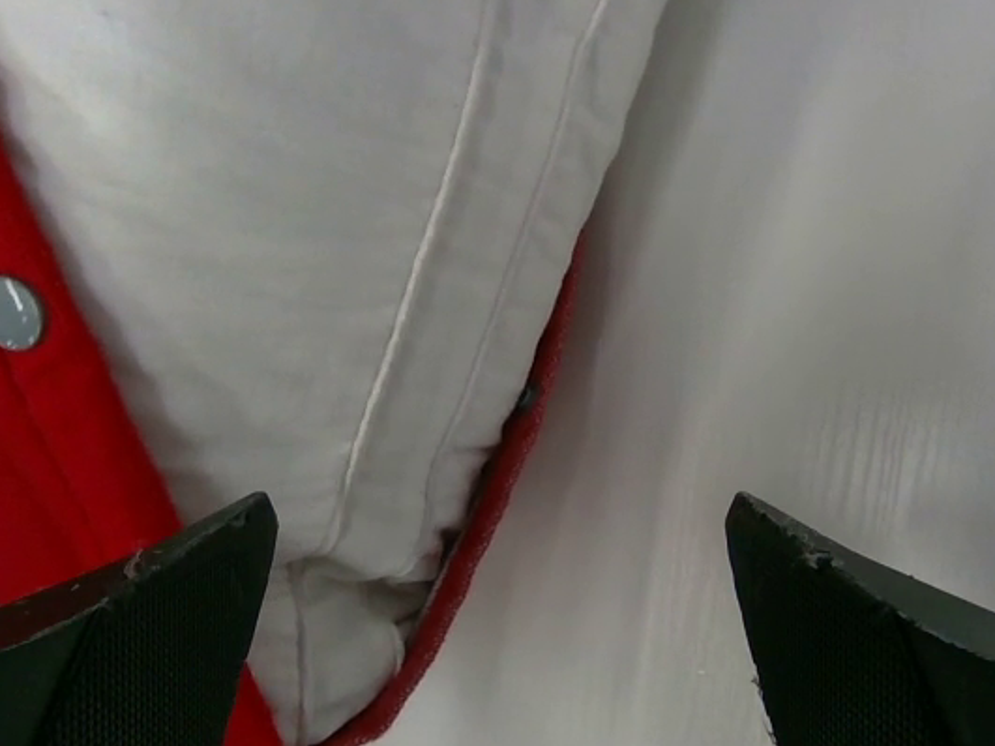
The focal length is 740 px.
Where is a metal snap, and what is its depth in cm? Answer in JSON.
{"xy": [10, 313], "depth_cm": 13.7}
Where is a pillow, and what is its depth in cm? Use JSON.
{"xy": [388, 233], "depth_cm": 16.3}
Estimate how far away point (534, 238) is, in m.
0.194
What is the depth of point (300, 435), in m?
0.169
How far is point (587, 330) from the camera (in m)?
0.269
